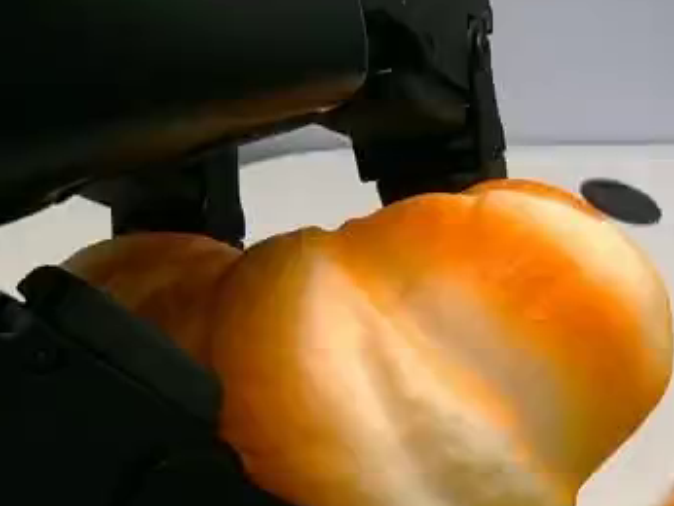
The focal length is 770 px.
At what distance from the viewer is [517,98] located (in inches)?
20.52

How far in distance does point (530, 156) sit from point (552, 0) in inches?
4.10

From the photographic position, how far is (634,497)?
30.3 centimetres

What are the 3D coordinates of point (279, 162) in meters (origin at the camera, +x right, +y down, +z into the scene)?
(-0.034, -0.054, 0.462)

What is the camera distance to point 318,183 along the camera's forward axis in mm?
452

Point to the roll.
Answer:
(427, 374)

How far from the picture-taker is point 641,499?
303 millimetres

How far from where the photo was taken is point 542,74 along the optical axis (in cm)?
51.4

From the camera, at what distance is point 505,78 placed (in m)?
0.508

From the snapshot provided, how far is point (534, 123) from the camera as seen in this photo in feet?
1.766

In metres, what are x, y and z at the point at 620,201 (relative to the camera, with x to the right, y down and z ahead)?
(0.186, -0.034, 0.496)

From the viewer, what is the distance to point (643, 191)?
1.674 ft
